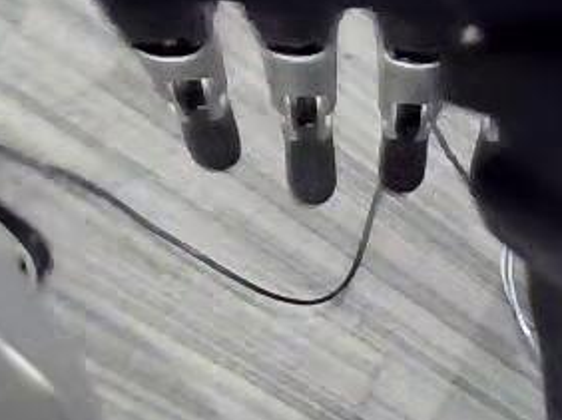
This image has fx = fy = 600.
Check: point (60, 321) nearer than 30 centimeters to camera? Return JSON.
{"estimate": false}
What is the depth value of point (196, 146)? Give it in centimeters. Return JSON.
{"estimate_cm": 18.7}
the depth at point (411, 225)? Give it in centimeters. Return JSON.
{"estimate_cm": 69.0}
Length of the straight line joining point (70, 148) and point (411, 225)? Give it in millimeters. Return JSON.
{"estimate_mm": 357}
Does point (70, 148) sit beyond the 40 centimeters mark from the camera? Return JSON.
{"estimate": true}
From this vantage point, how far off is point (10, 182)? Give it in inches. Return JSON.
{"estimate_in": 23.2}
